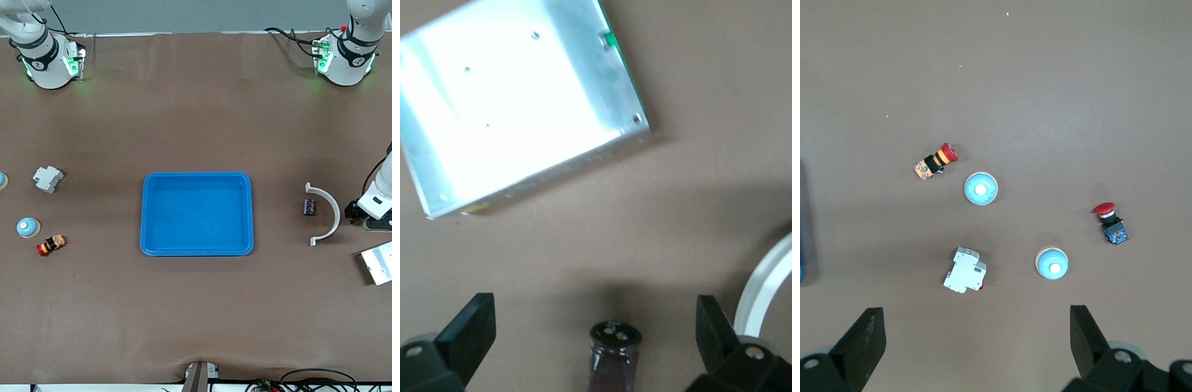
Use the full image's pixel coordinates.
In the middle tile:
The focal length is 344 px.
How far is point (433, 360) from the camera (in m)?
0.100
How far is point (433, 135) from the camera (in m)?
0.186
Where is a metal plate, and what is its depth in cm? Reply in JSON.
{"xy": [508, 100], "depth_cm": 18.0}
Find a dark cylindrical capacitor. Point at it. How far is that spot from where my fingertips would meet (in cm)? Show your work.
Where the fingertips would meet: pixel (595, 313), depth ≈ 16.4 cm
Dark cylindrical capacitor: pixel (615, 361), depth ≈ 18.3 cm
Ahead = object depth - fingertip depth = 18.3 - 16.4 = 1.9 cm
Right of the fingertips ≈ 1.0 cm
Down from the fingertips ≈ 3.4 cm
Total distance = √(ahead² + right² + down²) = √(1.9² + 1.0² + 3.4²) = 4.0 cm
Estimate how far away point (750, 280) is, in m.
0.193
